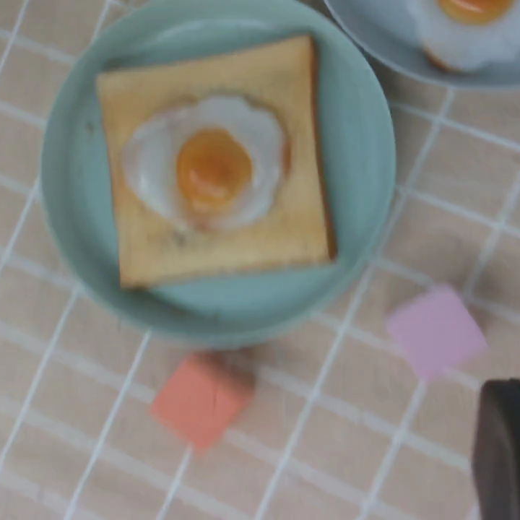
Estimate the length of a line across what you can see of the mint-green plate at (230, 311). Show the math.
True size ≈ 18.9 cm
Edges: (41, 174), (394, 174)
Apparent size = 394 - 41 = 353 px
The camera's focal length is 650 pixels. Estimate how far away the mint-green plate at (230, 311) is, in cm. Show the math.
Distance = focal length × true size / apparent size = 650 × 18.9 / 353 = 34.8 cm
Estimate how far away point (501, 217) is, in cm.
32.9
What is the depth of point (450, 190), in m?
0.334
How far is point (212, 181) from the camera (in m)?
0.328
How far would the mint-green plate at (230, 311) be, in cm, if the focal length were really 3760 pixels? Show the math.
Distance = focal length × true size / apparent size = 3760 × 18.9 / 353 = 201.3 cm
